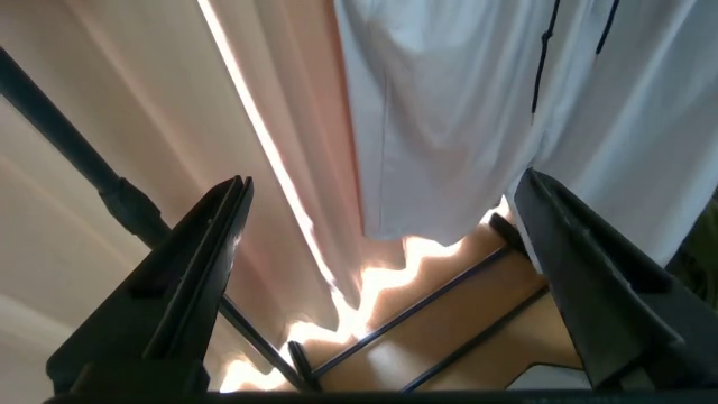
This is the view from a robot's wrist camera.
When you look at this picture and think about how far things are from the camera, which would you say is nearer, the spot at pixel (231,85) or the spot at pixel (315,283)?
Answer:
The spot at pixel (231,85).
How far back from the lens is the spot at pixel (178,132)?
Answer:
About 43.6 cm.
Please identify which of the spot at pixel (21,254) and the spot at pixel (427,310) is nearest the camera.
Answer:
The spot at pixel (21,254).
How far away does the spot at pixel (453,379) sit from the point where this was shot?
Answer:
About 92.9 cm.
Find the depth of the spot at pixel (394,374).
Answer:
About 94.3 cm.
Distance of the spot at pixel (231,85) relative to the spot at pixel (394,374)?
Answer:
About 82.1 cm.
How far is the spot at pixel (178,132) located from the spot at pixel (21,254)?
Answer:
About 22.5 cm.
